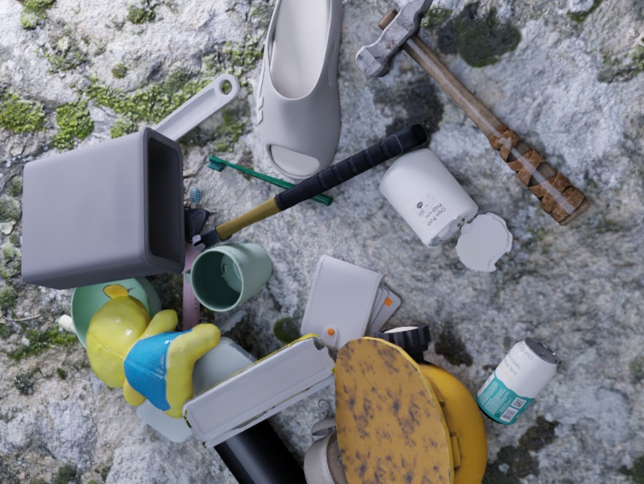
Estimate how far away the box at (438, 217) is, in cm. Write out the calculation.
Opposite edges: (389, 166), (496, 269)
Actual span ≈ 17.4 cm
Apparent span = √((496 - 389)² + (269 - 166)²) = 149 px
Focal length ≈ 780 px
Depth = focal length × actual span / apparent span = 780 × 17.4 / 149 = 91.1 cm
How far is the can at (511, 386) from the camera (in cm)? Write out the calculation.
Opposite edges: (545, 345), (489, 418)
Actual span ≈ 10.9 cm
Apparent span = √((545 - 489)² + (418 - 345)²) = 92 px
Depth = focal length × actual span / apparent span = 780 × 10.9 / 92 = 92.4 cm
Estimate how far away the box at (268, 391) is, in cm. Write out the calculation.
Opposite edges: (190, 428), (329, 353)
Actual span ≈ 20.9 cm
Apparent span = √((329 - 190)² + (428 - 353)²) = 158 px
Depth = focal length × actual span / apparent span = 780 × 20.9 / 158 = 103.2 cm
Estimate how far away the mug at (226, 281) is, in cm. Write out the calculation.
Opposite edges: (190, 275), (270, 275)
Actual span ≈ 11.0 cm
Apparent span = 270 - 190 = 80 px
Depth = focal length × actual span / apparent span = 780 × 11.0 / 80 = 107.2 cm
